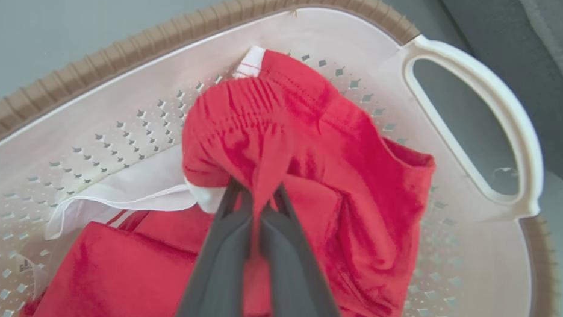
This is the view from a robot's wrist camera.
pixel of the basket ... (x=147, y=37)
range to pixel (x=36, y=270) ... 17.3 cm
